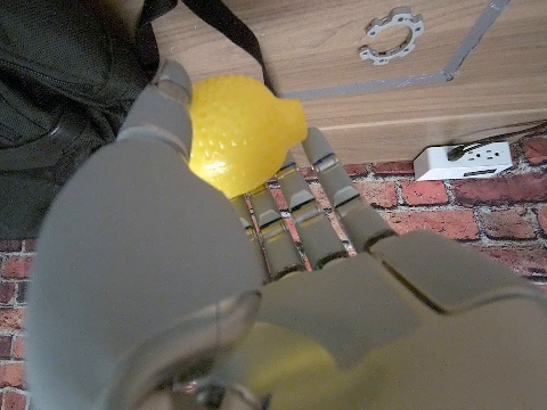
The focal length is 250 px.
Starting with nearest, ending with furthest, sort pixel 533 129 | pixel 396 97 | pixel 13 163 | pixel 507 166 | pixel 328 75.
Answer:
1. pixel 13 163
2. pixel 328 75
3. pixel 396 97
4. pixel 533 129
5. pixel 507 166

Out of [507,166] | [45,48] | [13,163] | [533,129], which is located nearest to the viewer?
[45,48]

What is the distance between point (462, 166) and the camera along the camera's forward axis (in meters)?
0.50

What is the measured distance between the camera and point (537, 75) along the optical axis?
0.34 meters

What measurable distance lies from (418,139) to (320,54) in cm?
29.5

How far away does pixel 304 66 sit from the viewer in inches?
12.29

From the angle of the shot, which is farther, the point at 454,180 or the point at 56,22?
the point at 454,180

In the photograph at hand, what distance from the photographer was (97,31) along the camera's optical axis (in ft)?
0.63

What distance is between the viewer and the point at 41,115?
19.6 centimetres

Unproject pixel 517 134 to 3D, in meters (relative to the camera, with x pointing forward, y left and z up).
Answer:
(0.469, -0.419, 0.110)

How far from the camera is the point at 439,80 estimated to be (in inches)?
13.40

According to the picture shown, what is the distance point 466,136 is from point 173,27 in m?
0.50

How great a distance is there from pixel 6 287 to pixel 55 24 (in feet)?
2.96

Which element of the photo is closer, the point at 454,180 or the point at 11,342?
the point at 454,180

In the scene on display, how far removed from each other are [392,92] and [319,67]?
0.12 meters

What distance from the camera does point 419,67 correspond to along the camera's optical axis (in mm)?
320

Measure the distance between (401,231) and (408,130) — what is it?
19.9 centimetres

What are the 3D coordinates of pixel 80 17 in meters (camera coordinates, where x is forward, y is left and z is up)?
(0.181, 0.143, 0.127)

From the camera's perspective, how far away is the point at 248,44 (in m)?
0.26

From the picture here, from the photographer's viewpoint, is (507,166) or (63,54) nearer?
(63,54)

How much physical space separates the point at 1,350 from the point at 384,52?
1.12 metres

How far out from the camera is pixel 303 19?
0.25m

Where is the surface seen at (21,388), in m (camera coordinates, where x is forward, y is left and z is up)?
(0.645, 0.700, -0.468)
